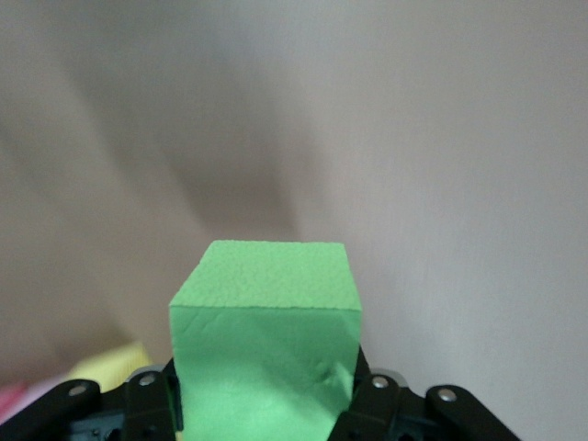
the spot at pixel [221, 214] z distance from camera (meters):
0.261
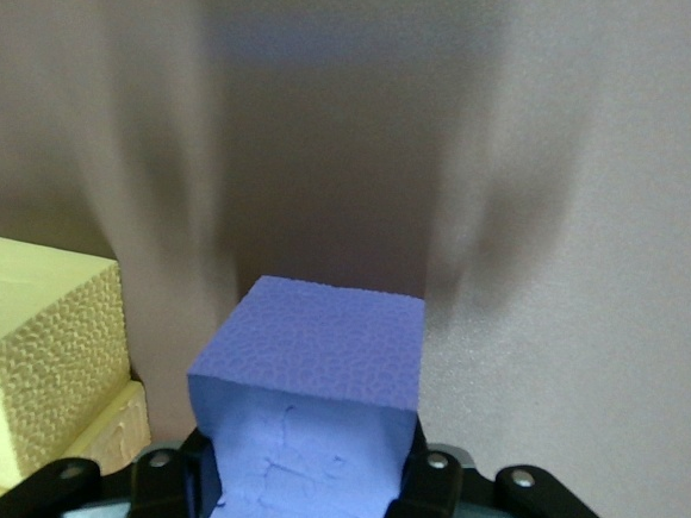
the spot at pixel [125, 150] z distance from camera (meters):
0.158
